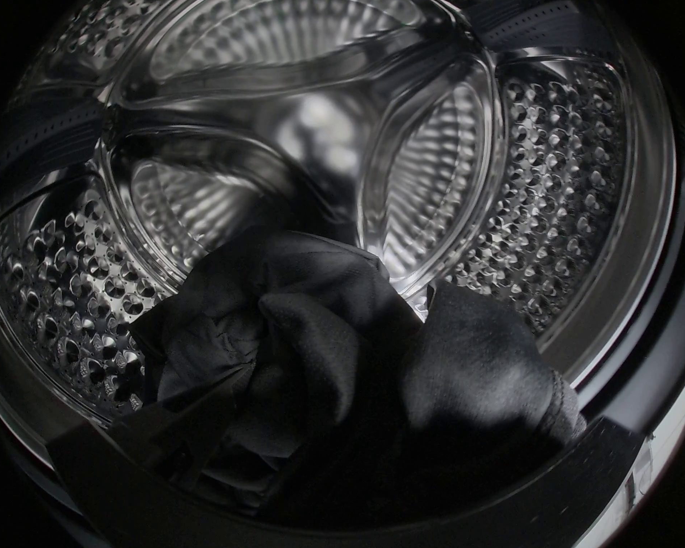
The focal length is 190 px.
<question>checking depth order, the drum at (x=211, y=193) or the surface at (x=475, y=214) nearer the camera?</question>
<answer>The drum at (x=211, y=193) is closest.</answer>
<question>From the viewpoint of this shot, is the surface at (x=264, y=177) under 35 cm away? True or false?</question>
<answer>true</answer>
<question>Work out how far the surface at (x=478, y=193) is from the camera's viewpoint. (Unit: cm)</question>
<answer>The camera is 23.0 cm from the surface at (x=478, y=193).</answer>
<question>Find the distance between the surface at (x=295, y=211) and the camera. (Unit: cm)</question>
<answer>The surface at (x=295, y=211) sits about 18.0 cm away.</answer>
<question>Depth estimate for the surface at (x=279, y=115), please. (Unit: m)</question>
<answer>About 0.126 m.</answer>
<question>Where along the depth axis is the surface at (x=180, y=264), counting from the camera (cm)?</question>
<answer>Its depth is about 19.8 cm.</answer>
